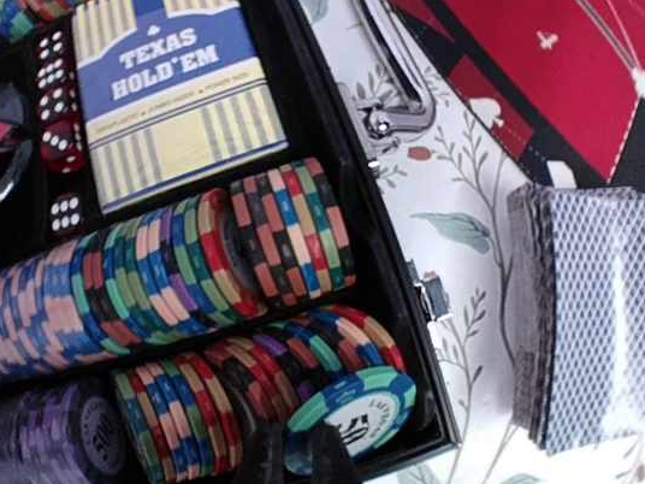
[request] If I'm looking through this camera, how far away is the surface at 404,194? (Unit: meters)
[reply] That's 0.148m.
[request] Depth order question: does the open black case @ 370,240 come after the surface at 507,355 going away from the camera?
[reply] No.
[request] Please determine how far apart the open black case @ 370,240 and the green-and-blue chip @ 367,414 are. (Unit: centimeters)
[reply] They're about 4.5cm apart.
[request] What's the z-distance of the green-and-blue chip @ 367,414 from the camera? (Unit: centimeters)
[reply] That's 9.6cm.
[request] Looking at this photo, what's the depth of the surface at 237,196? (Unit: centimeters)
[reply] 10.5cm or so.
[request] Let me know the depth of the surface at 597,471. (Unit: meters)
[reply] Close to 0.134m.
